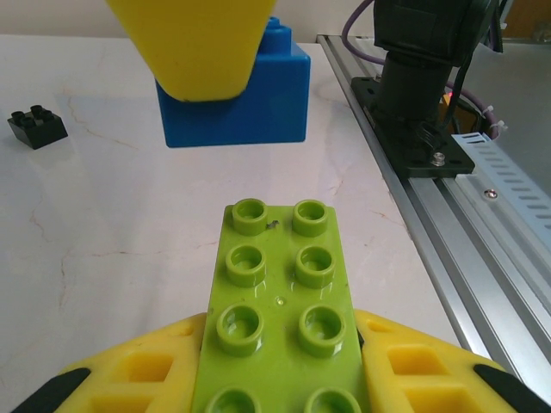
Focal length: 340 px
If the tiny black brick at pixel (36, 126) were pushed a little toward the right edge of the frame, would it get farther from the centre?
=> no
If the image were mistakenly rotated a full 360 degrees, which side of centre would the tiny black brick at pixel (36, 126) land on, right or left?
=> left
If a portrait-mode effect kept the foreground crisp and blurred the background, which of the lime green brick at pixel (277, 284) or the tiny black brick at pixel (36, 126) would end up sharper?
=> the lime green brick
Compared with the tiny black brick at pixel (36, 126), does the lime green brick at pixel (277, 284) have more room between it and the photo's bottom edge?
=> no
